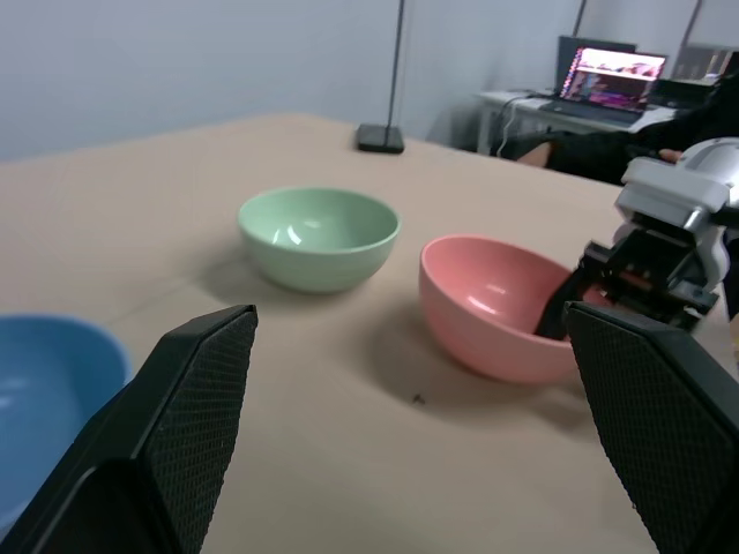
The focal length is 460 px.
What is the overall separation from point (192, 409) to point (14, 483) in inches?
8.45

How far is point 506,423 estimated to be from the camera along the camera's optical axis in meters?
0.28

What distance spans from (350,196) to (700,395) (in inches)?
15.20

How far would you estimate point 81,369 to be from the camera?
0.25 meters

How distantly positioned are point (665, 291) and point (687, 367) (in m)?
0.23

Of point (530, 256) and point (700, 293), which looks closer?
point (700, 293)

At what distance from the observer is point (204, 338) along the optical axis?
0.249 feet

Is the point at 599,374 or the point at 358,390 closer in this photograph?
the point at 599,374

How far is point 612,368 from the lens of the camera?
0.273ft

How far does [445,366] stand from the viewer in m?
0.31

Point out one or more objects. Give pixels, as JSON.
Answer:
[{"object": "laptop", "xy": [618, 75]}]

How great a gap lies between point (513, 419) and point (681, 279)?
0.424ft

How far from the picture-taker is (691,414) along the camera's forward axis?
0.207 ft

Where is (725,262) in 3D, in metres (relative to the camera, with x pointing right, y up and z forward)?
(0.225, 0.011, 0.284)

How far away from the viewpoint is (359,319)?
1.154 ft

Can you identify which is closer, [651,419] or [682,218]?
[651,419]

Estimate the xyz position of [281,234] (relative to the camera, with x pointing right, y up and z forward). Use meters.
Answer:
(-0.082, 0.041, 0.422)

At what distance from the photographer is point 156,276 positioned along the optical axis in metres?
0.38
